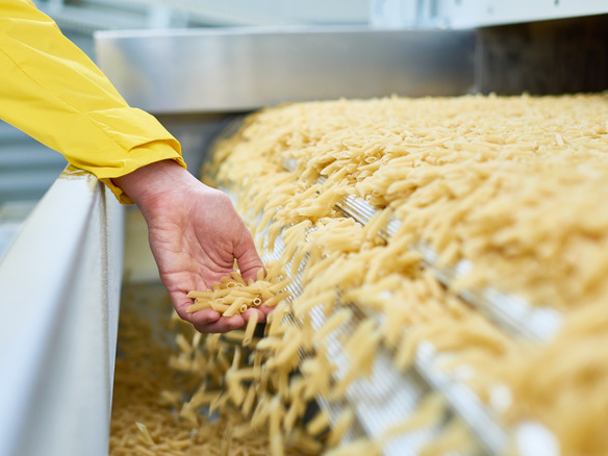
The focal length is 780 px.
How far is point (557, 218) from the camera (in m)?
0.47
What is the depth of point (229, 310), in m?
0.70
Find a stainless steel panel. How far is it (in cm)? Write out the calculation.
Location: (282, 65)
Edges: (104, 68), (470, 61)
Size in pixels = sqrt((470 - 104)^2 + (68 - 61)^2) = 366 px
Real size ≈ 65.0 cm
Distance from the camera = focal length * real size / size in pixels = 780 * 65.0 / 366 = 138.5 cm
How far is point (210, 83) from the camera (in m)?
1.38
